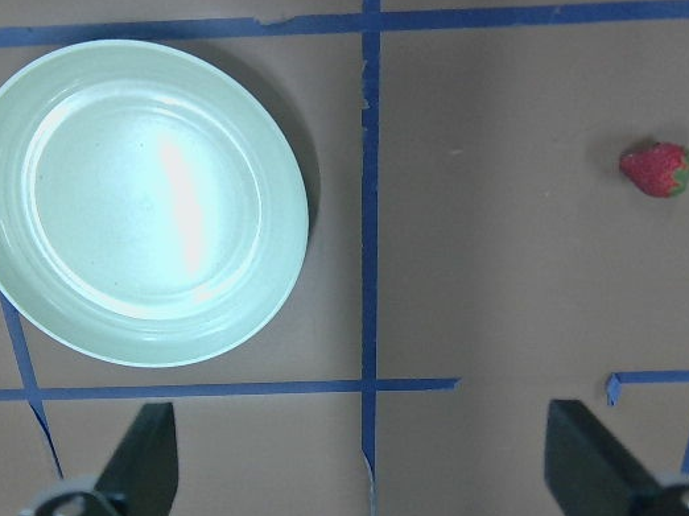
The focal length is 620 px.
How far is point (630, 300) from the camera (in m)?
0.40
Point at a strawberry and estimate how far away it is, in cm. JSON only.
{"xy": [657, 169], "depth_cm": 34.0}
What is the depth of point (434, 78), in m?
0.34
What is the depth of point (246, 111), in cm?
33.5
